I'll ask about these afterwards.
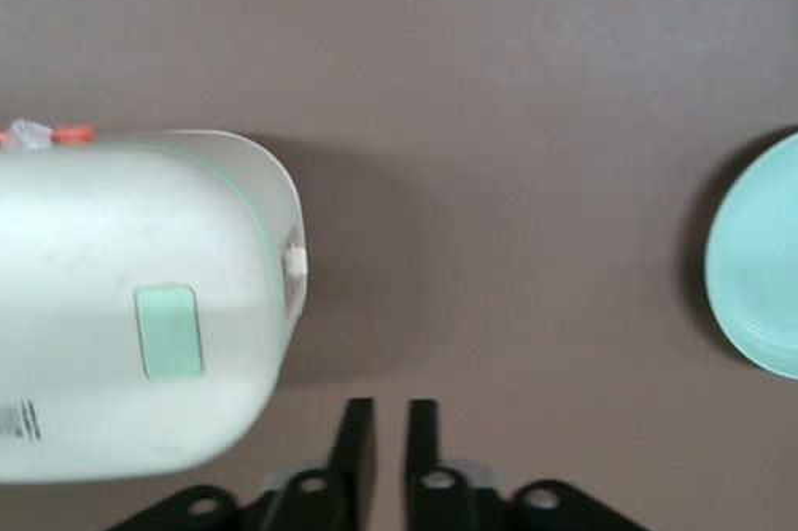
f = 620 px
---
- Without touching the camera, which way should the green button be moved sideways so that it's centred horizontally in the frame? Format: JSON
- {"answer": "right"}
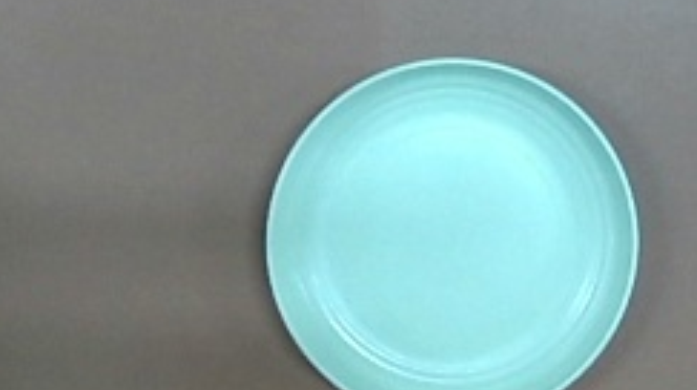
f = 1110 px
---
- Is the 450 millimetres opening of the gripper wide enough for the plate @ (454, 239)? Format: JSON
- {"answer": true}
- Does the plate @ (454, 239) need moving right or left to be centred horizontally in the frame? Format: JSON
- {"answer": "left"}
